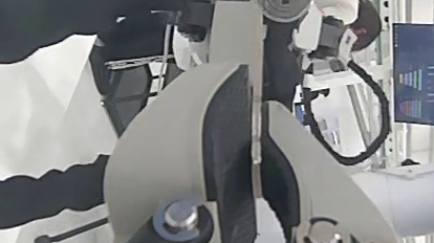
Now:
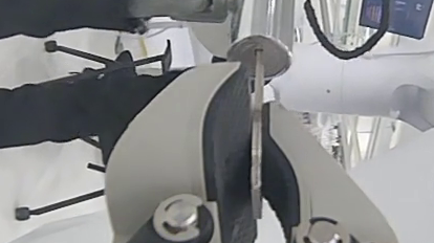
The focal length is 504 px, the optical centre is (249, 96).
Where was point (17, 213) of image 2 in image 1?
out of view
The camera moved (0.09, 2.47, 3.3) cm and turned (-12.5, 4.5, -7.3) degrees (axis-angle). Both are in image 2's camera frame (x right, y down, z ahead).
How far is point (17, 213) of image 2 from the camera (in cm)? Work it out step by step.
Same point in image 1: out of view, so can't triangulate
Depth by eye: about 200.0 cm
